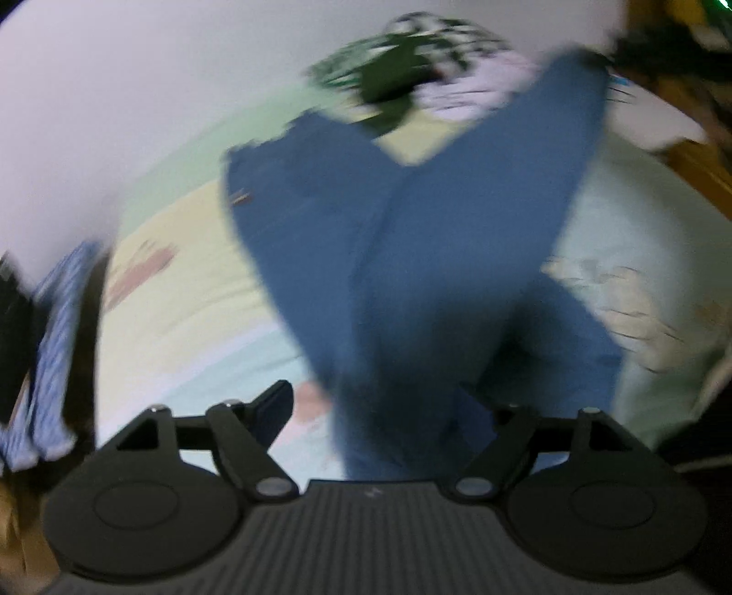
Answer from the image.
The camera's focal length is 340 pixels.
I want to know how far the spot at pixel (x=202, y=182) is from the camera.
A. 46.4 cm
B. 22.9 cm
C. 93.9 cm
A

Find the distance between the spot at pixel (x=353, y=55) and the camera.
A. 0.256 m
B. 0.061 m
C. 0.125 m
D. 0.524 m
D

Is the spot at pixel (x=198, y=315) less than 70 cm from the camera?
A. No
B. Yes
B

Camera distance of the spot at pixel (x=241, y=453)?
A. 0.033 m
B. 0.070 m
B

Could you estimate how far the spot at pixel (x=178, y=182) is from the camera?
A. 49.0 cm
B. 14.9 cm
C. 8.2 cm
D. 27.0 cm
A

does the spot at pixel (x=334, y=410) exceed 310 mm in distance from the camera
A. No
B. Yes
A

